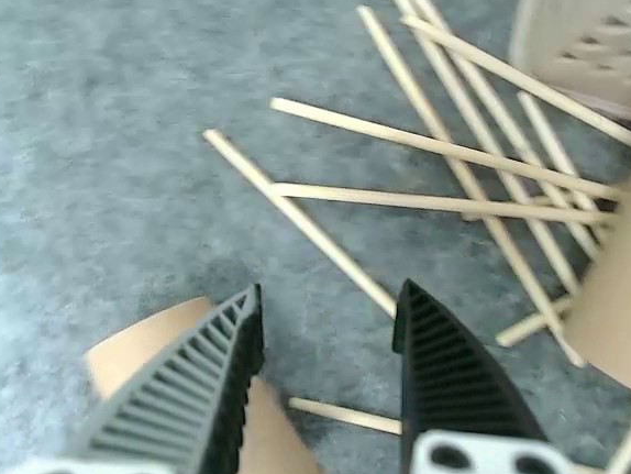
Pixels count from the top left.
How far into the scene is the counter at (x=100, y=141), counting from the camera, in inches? About 8.8in.
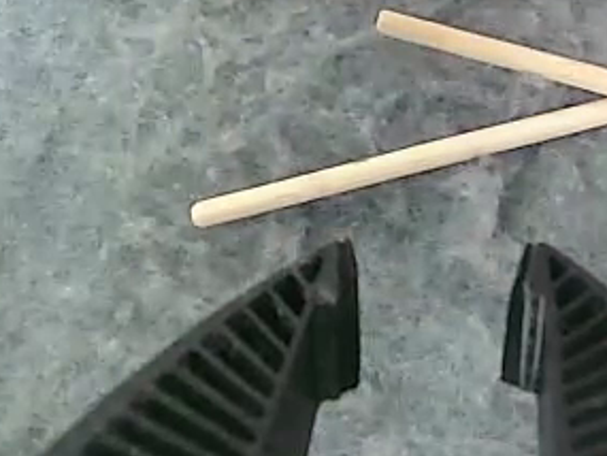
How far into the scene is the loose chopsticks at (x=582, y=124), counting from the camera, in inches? About 8.0in.
